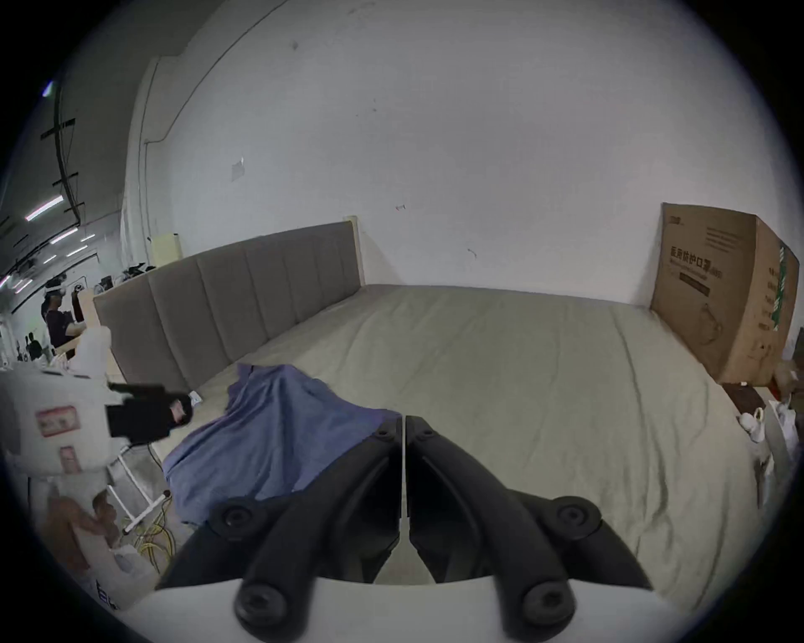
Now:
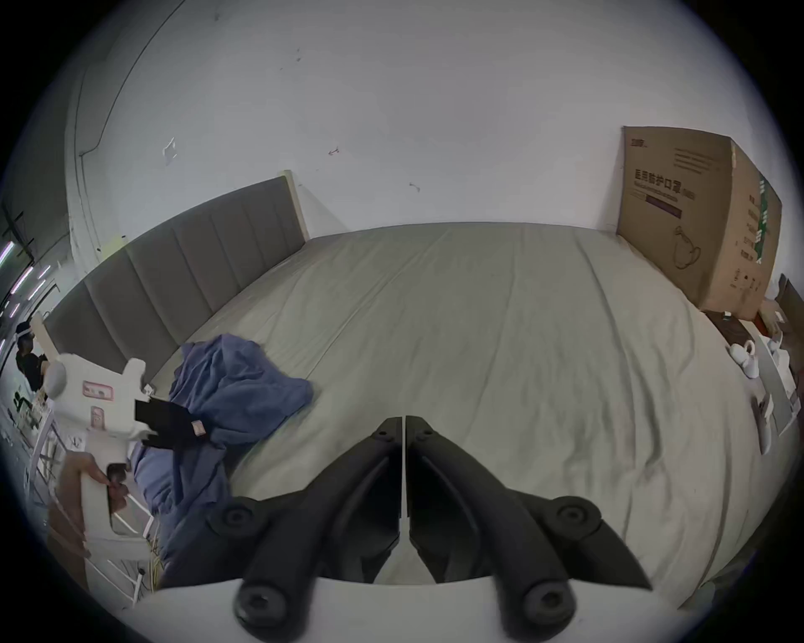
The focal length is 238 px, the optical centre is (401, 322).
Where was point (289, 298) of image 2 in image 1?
[352, 344]
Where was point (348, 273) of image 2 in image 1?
[409, 329]
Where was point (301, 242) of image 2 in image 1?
[357, 286]
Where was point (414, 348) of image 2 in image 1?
[476, 411]
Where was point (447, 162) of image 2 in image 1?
[504, 232]
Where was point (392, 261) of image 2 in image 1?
[450, 325]
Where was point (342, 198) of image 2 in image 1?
[402, 252]
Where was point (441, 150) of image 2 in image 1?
[499, 221]
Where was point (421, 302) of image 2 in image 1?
[480, 370]
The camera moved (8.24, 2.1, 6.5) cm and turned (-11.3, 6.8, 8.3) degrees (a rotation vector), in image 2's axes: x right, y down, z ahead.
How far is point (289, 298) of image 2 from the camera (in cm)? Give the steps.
In image 1: (352, 344)
Lens distortion: too large to triangulate
Depth by eye ~ 58.7 cm
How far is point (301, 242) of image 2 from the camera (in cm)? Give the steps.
In image 1: (357, 286)
Lens distortion: too large to triangulate
Depth by eye ~ 106.5 cm
